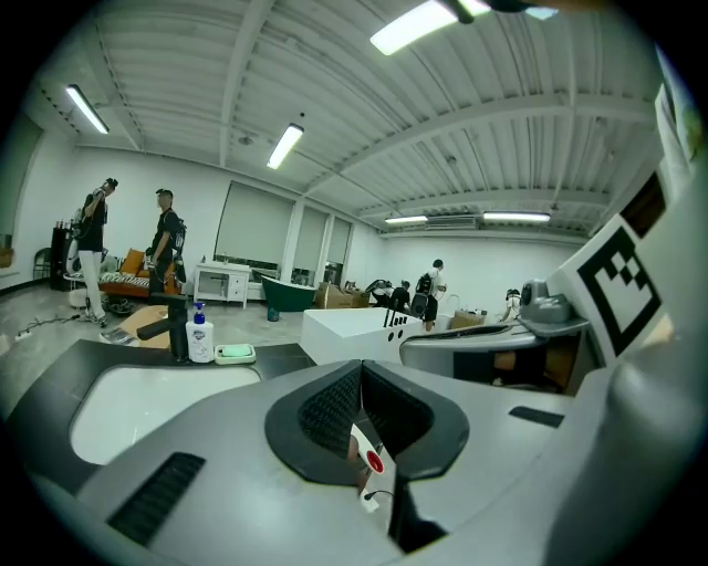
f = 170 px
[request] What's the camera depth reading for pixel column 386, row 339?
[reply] 167 cm
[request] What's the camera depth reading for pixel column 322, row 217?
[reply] 428 cm
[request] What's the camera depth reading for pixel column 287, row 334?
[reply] 230 cm
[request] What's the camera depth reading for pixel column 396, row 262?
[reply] 505 cm
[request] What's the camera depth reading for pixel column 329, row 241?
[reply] 438 cm
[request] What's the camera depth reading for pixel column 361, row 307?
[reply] 451 cm
